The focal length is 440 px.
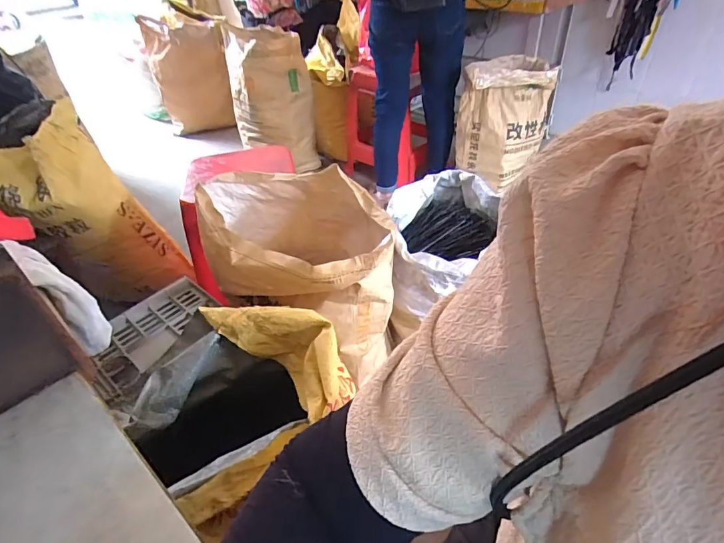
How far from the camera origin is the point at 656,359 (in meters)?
0.146

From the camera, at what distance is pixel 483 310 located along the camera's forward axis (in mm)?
184

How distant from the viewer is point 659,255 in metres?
0.144

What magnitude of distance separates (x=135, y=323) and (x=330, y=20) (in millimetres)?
2212

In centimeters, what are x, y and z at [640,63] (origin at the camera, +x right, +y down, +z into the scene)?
(149.4, -111.4, 230.4)

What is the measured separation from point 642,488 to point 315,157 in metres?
2.254

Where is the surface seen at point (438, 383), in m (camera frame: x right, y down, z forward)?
(0.034, 0.049, 0.190)

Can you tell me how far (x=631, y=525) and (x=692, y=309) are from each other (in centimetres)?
8.1

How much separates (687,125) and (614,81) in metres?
2.797

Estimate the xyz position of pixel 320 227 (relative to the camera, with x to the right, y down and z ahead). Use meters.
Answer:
(-0.092, -0.099, 0.975)

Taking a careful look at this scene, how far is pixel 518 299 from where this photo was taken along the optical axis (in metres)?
0.162

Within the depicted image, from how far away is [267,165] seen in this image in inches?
48.92

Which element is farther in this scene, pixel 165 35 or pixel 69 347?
pixel 165 35

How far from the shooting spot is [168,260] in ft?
4.641

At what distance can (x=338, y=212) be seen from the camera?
3.079 ft

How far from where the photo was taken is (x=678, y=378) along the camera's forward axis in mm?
130

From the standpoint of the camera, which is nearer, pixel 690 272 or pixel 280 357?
pixel 690 272

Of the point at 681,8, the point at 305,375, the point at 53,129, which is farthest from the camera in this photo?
the point at 681,8

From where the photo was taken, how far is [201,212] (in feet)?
2.704

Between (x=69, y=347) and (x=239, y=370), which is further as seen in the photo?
(x=239, y=370)

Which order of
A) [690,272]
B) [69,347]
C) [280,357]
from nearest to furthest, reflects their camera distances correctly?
[690,272] < [69,347] < [280,357]

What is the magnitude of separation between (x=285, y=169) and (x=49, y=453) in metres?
1.043

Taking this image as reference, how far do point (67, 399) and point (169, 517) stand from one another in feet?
0.477
